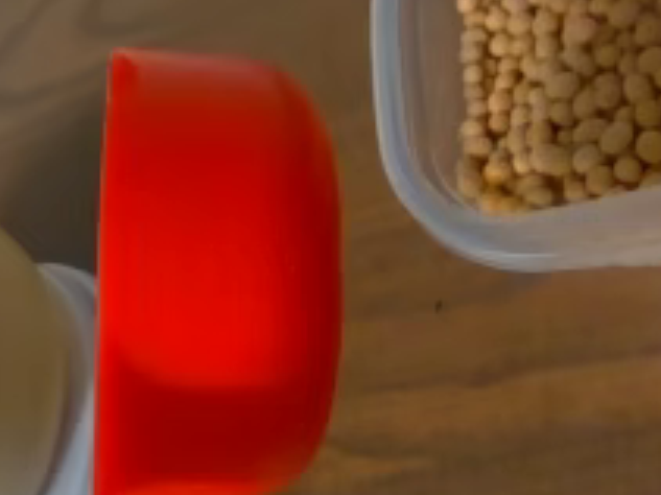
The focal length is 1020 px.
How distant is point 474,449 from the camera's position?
0.989 feet

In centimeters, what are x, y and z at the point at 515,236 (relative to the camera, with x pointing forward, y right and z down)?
(23.5, 3.8, -0.2)

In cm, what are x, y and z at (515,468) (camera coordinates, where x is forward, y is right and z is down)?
(29.2, 4.8, 6.0)

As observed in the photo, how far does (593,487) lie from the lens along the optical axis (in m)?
0.280

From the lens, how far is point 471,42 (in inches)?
11.12

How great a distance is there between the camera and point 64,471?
342 mm

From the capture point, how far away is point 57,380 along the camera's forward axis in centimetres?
33.4

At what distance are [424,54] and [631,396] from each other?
102 millimetres

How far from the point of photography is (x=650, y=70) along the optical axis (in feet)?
0.811

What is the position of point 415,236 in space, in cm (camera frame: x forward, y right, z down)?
(33.5, 2.5, -0.3)

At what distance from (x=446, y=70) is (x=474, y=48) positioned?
11 millimetres

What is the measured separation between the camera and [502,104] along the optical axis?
271 millimetres

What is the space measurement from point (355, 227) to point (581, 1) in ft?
0.362

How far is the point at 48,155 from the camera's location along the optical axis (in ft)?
1.545

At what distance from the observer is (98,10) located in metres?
0.481

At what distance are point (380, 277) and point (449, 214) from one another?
96 millimetres
